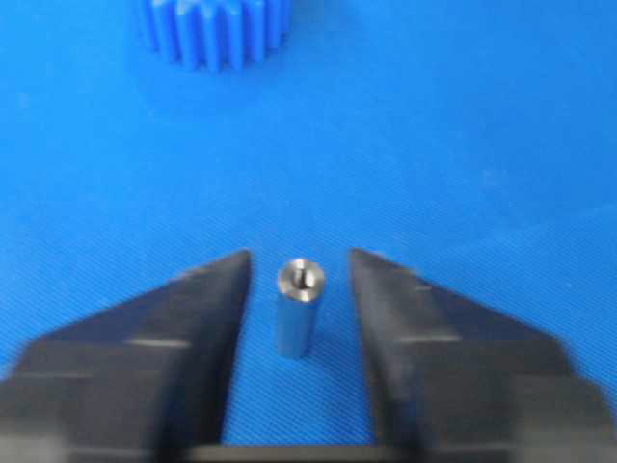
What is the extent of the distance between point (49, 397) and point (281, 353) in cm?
11.5

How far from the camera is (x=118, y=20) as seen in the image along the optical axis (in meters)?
0.253

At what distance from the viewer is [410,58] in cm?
25.3

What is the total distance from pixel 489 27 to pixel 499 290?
12.3cm

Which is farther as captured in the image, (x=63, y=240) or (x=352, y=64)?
(x=352, y=64)

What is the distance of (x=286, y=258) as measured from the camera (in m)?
0.206

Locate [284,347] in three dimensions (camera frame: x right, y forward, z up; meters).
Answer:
(-0.006, 0.179, -0.031)

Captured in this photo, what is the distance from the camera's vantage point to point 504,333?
90 millimetres

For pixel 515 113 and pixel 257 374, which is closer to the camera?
pixel 257 374

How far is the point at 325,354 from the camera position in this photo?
19.1 centimetres

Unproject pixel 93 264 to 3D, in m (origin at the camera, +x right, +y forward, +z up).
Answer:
(-0.068, 0.201, -0.008)

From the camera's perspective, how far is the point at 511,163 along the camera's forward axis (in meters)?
0.231

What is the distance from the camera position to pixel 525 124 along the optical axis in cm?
24.0

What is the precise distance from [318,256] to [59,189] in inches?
3.59

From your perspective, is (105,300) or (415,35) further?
(415,35)

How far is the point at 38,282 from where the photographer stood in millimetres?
196

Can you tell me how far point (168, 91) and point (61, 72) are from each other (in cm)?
4.2

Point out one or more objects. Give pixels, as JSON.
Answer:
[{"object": "shiny pin", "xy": [297, 309]}]
